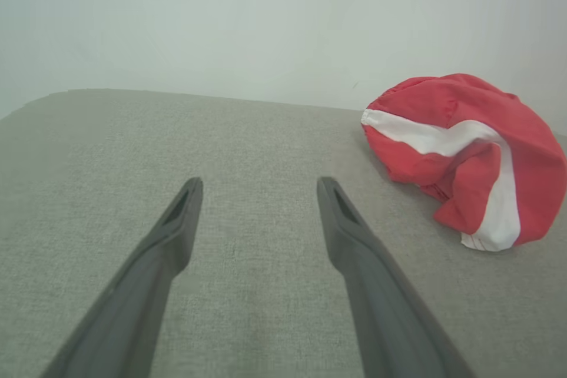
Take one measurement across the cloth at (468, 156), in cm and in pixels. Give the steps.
Real span ≈ 12.3 cm
Edge pixels: (433, 195), (520, 101)
Span in the image = √((520 - 433)² + (195 - 101)²) = 128 px
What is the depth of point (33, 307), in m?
0.17
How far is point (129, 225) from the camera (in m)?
0.22
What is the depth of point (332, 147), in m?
0.34
